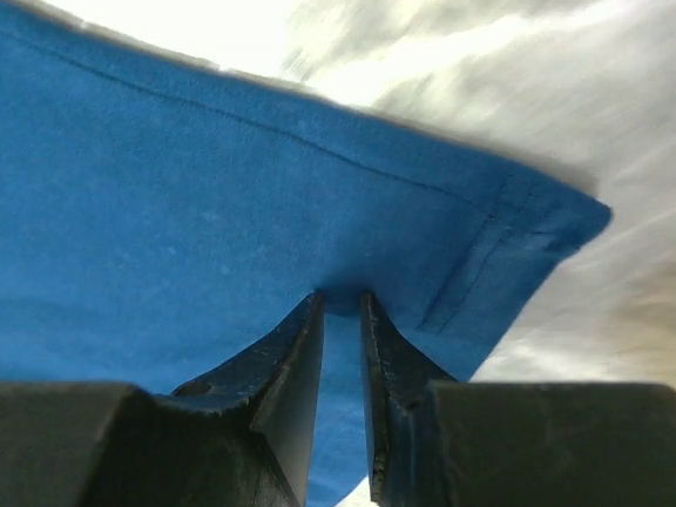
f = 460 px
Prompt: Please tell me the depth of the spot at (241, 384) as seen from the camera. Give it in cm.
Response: ~7.9 centimetres.

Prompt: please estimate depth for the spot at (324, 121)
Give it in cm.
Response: ~11.4 centimetres.

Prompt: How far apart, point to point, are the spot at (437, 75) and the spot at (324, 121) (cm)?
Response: ~2.9 centimetres.

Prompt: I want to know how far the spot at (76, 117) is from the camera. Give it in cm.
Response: ~12.8 centimetres.

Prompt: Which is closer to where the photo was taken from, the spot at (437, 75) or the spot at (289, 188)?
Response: The spot at (437, 75).

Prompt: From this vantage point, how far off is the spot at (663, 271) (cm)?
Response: ~12.2 centimetres.

